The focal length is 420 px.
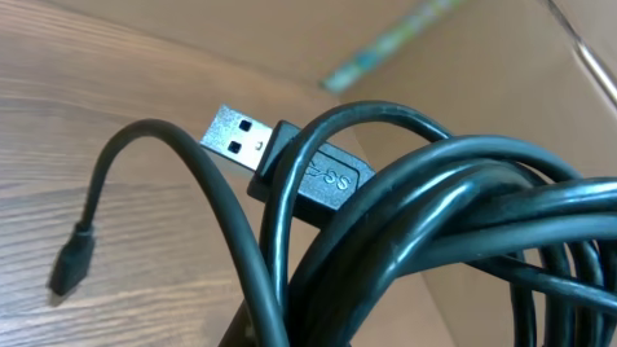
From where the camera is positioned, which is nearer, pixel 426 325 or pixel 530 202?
pixel 530 202

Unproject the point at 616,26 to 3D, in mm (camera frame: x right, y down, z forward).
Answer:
(487, -232, 670)

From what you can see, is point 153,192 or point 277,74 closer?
point 153,192

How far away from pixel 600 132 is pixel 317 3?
1.651 ft

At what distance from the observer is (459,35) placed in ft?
2.71

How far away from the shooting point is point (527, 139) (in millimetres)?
744

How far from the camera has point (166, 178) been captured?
0.51 metres

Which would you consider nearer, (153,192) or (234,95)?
(153,192)

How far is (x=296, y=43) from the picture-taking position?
78.2 cm

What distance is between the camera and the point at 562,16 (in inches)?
28.25

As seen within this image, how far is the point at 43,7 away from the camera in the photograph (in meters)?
0.50

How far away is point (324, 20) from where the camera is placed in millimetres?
750

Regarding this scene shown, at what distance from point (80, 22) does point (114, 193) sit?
9.77 inches

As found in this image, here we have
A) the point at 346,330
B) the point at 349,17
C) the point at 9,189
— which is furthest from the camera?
the point at 349,17

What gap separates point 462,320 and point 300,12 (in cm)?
63.6

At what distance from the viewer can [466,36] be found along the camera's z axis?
819 millimetres

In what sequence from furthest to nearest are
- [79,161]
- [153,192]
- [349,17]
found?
[349,17]
[153,192]
[79,161]

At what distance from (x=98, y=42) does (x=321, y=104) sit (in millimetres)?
482

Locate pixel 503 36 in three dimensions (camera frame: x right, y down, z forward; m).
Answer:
(0.358, -0.250, 0.774)

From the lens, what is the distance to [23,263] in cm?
35.2

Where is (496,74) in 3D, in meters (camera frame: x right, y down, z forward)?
(0.346, -0.183, 0.781)

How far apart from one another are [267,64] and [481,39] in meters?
0.41

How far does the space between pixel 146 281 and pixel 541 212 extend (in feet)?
1.36
